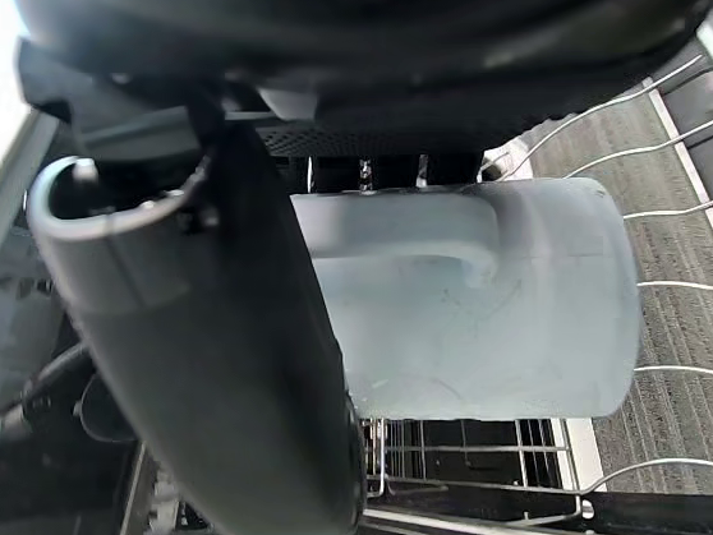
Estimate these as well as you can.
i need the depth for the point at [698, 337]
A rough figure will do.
52 centimetres

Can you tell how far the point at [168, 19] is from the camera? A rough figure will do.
4 centimetres

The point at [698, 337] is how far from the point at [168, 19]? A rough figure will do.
70 centimetres

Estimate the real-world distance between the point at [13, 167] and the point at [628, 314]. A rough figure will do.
32 centimetres

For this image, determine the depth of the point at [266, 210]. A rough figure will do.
5 centimetres

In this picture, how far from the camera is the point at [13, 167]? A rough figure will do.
24 centimetres

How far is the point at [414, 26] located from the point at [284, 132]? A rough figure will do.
3 centimetres

